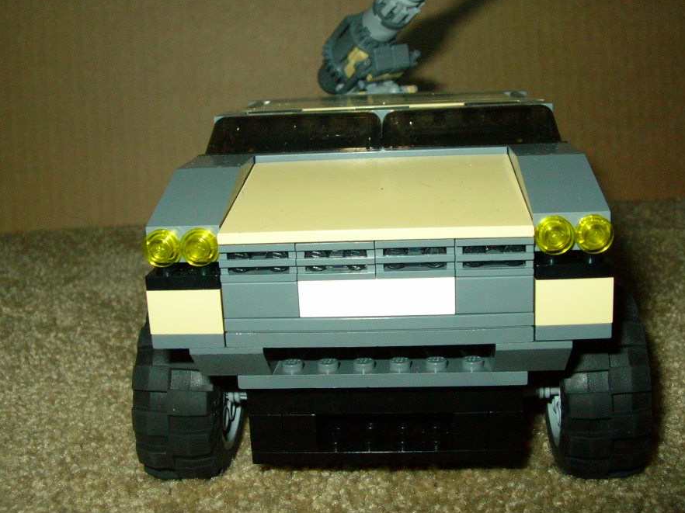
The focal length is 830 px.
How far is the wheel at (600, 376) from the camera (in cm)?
22.9
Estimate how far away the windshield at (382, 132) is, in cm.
22.7
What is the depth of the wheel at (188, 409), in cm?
23.8
